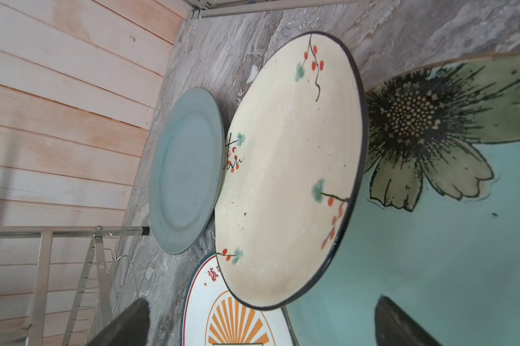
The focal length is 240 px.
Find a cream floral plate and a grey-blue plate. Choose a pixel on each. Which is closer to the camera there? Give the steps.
Cream floral plate: at (297, 134), depth: about 18.5 cm
Grey-blue plate: at (188, 159), depth: about 35.7 cm
Comparison: 18.5 < 35.7
Closer to the camera: cream floral plate
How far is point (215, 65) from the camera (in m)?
0.355
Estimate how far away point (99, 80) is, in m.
0.478
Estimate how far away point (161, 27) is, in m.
0.499
